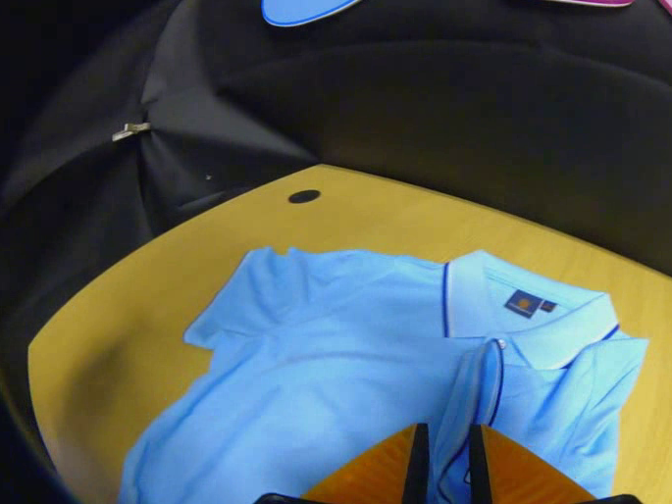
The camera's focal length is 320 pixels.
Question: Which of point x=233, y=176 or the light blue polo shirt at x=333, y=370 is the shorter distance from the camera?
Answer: The light blue polo shirt at x=333, y=370.

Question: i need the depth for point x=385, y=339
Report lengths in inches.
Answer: About 9.1 in.

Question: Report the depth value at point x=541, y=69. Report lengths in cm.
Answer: About 22.2 cm.

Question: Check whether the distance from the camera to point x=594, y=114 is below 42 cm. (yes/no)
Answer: Yes.

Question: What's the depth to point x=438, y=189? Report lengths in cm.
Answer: About 46.7 cm.

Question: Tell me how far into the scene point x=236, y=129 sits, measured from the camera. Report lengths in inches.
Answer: About 26.3 in.

